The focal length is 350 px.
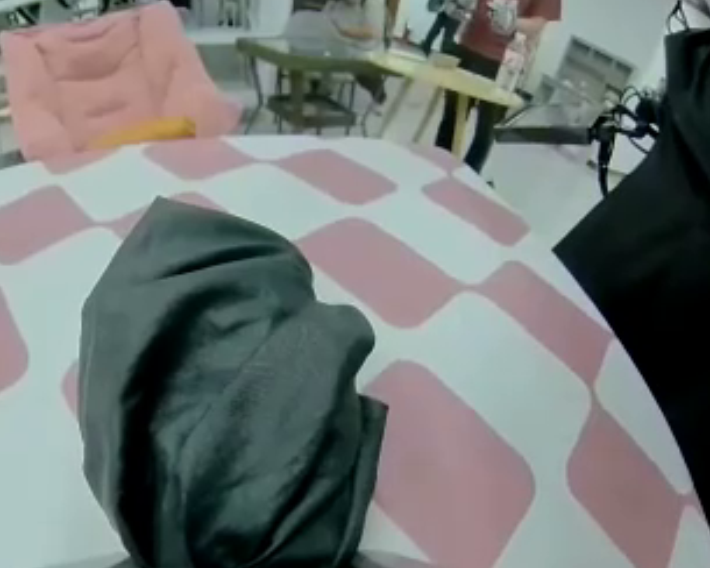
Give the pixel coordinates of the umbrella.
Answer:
[215, 408]

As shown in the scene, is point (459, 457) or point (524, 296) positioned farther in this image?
point (524, 296)

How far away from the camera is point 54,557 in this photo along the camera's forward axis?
0.206 feet

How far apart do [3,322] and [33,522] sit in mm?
107

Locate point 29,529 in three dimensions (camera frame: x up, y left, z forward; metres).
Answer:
(-0.079, 0.106, 0.065)

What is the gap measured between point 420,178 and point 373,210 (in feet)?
0.268

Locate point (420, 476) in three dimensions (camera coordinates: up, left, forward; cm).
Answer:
(-7.1, -2.8, 12.5)

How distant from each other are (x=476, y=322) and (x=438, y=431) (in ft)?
0.243

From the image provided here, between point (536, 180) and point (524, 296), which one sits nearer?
point (524, 296)

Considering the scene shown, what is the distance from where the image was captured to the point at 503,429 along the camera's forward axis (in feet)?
0.495

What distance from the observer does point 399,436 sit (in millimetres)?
135

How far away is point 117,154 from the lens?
253mm

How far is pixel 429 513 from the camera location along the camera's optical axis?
115 millimetres

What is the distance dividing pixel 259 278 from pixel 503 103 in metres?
1.318

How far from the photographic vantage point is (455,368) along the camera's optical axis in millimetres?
168

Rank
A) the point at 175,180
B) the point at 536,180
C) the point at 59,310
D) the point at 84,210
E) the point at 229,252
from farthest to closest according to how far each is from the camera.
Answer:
the point at 536,180, the point at 175,180, the point at 84,210, the point at 59,310, the point at 229,252

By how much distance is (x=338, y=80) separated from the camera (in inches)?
92.45

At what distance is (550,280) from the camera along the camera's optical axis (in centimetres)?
25.1
